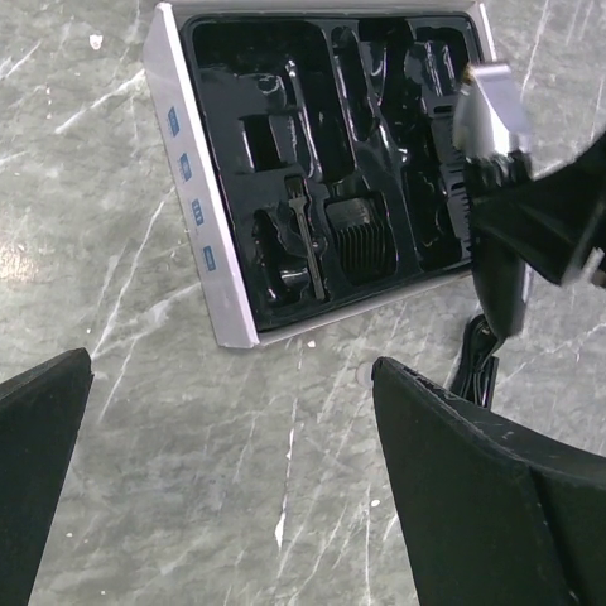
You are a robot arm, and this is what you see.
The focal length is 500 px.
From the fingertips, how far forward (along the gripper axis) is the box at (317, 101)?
25.8 cm
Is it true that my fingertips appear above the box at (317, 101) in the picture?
no
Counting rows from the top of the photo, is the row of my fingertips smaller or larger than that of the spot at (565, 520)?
smaller
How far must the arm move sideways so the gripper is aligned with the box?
5.1 cm to the right
